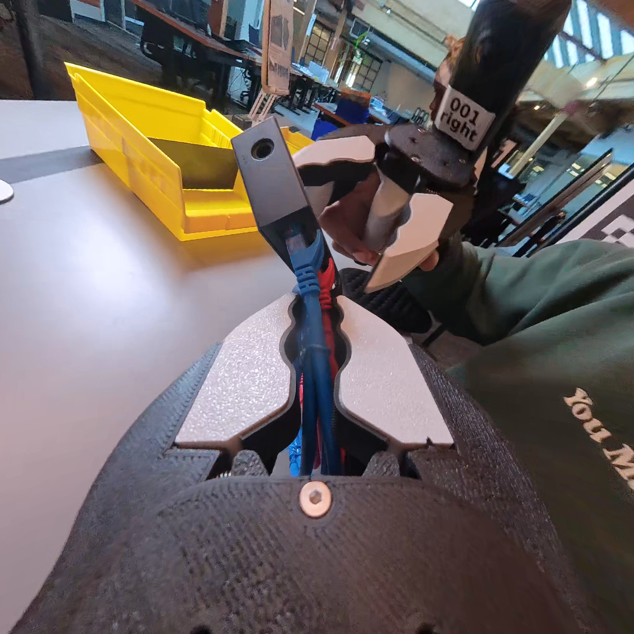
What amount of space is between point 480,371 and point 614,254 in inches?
7.89

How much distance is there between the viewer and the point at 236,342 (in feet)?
0.311

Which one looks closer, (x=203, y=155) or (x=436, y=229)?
(x=436, y=229)

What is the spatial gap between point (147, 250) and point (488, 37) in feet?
1.192

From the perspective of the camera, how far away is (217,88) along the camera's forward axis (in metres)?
3.341

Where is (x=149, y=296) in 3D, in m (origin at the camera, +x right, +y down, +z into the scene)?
(-0.180, -0.022, 0.286)

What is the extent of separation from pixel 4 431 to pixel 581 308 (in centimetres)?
48.8

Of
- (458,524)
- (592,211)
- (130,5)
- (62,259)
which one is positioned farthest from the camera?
(130,5)

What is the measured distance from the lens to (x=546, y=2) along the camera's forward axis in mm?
125

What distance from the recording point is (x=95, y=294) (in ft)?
0.861

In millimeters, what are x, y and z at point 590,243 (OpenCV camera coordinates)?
(334, -89, 325)

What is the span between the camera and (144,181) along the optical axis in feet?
1.173

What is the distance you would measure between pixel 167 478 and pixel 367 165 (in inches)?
8.04

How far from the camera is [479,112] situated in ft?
0.581

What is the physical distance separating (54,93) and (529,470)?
135.18 inches

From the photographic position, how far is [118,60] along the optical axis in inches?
127.69

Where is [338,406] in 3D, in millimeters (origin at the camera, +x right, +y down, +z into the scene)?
(6, 24, 73)

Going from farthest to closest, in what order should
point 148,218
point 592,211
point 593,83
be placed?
point 593,83
point 592,211
point 148,218

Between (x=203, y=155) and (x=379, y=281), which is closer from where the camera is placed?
(x=379, y=281)

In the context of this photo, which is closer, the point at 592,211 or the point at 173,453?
the point at 173,453

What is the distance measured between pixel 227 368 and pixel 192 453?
0.027 metres

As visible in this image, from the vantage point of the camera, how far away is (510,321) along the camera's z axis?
37.2 cm

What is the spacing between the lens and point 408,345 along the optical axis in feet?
0.309

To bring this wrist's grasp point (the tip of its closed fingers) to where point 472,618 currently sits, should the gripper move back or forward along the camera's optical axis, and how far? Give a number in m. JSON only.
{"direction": "back", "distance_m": 0.107}

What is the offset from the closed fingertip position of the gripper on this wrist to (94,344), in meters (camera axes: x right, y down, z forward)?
(-0.192, 0.033, 0.085)

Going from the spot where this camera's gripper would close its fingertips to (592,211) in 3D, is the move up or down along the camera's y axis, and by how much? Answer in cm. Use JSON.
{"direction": "up", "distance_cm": 22.9}

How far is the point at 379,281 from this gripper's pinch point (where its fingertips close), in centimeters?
3.8
